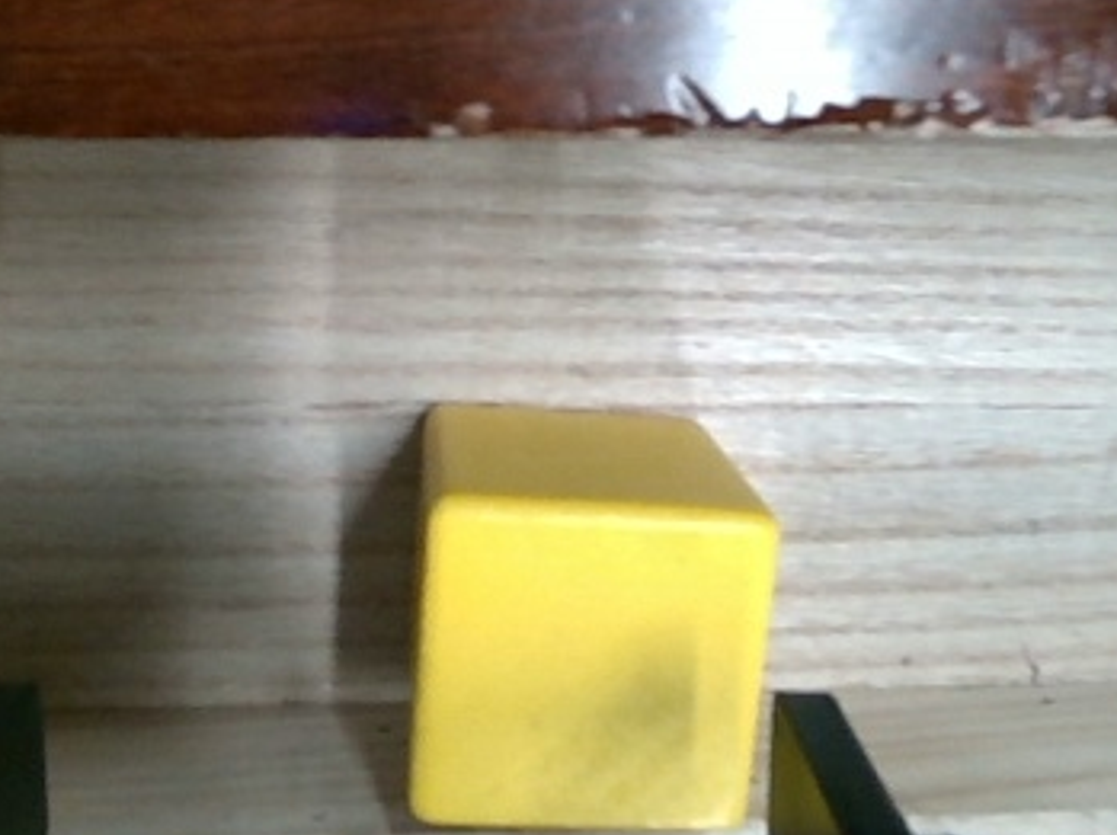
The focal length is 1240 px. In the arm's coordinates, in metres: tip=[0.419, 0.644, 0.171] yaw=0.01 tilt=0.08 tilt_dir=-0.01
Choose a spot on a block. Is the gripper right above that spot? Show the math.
Block: at (596, 612)
Where the gripper would land: (417, 684)
Error right in the image: about 0.025 m
Error up in the image: about 0.010 m
Image right, in the arm's axes = (cos(yaw), sin(yaw)) = (cos(0.01), sin(0.01)) = (1.000, 0.010)
Image up, in the arm's axes = (-sin(yaw), cos(yaw)) = (-0.010, 1.000)
Move = error right * image right + error up * image up = 0.025 * (1.000, 0.010) + 0.010 * (-0.010, 1.000) = (0.025, 0.010) m
New position = tip + move = (0.419, 0.644) + (0.025, 0.010) = (0.444, 0.654) m
Distance to move = sqrt(0.025^2 + 0.010^2) = 0.027 m
Lined up (within 0.02 m)? 0.027 >= 0.02, so no
